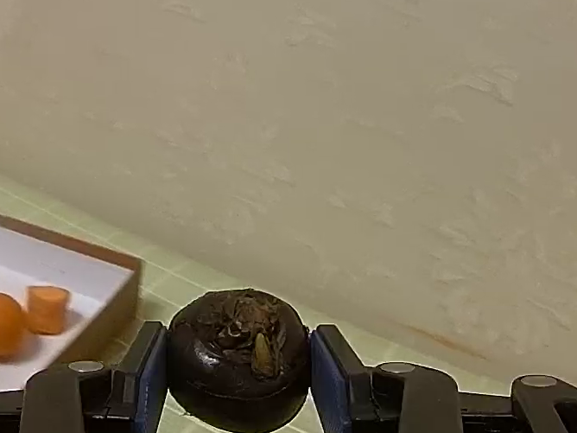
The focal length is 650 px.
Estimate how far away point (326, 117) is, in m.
0.52
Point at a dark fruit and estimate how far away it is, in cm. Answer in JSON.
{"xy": [238, 345], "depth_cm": 13.4}
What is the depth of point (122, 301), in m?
0.43
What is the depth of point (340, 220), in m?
0.53
